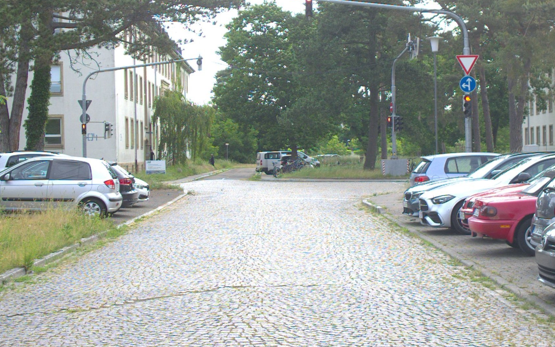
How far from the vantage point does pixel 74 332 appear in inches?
385

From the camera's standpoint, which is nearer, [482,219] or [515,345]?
[515,345]

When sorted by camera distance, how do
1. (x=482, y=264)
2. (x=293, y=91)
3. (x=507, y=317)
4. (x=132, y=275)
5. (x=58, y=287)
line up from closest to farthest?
(x=507, y=317) < (x=58, y=287) < (x=132, y=275) < (x=482, y=264) < (x=293, y=91)

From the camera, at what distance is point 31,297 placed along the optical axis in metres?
12.7

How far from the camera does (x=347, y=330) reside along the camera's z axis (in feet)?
31.7

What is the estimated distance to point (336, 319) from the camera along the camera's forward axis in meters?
10.4

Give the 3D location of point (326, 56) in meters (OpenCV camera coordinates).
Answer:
(2.94, -6.95, 67.64)

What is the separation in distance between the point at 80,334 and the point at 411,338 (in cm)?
282

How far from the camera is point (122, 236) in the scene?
72.6 feet

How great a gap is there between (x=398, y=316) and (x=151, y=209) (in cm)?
2307

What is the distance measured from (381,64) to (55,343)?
2469 inches

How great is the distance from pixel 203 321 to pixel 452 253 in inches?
321

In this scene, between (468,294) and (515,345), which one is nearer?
(515,345)

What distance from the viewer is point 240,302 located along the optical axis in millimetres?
11535

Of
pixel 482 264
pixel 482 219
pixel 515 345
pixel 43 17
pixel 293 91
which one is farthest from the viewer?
pixel 293 91

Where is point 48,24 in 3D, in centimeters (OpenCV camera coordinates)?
(-838, -541, 4127)

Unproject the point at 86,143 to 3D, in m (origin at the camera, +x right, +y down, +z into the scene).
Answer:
(-12.59, -1.97, 74.49)

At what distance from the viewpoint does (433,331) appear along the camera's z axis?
9.71 m

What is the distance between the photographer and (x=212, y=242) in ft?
63.5

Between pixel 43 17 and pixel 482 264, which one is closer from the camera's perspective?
pixel 482 264

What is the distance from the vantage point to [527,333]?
9.86 meters

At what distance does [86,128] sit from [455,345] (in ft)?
220

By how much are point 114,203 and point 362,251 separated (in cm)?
943
